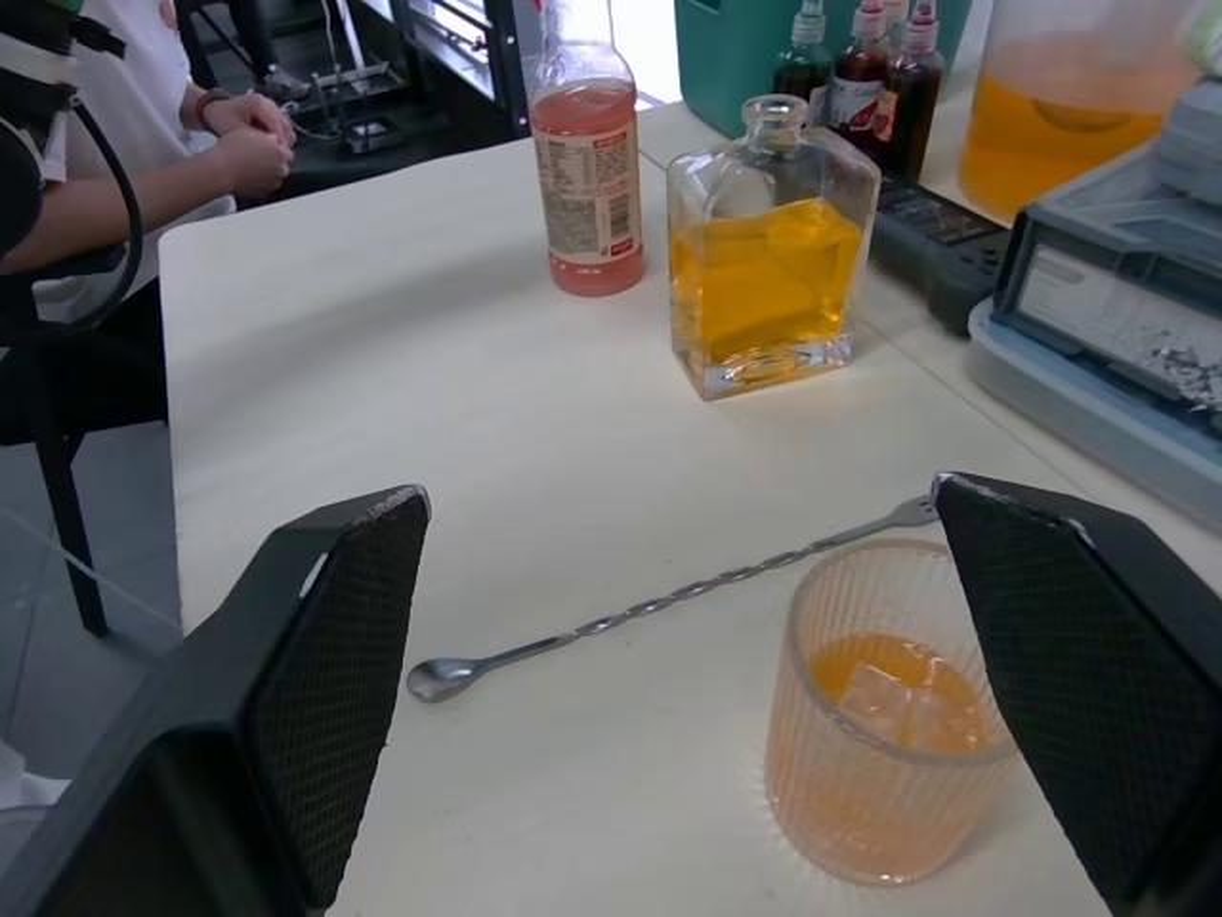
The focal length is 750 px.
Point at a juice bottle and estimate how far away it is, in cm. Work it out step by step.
Location: (583, 90)
Opposite edges: (536, 149), (635, 145)
Size in the image = √((635 - 536)² + (149 - 145)²) = 99 px
Real size ≈ 5.7 cm
Distance from the camera = focal length · real size / size in the image = 750 · 5.7 / 99 = 43.2 cm
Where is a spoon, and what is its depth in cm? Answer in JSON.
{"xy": [440, 679], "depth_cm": 29.3}
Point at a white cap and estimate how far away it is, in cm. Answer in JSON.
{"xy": [804, 33], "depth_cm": 50.5}
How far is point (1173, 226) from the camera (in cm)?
32.7
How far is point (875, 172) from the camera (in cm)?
34.6
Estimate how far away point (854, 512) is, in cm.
34.5
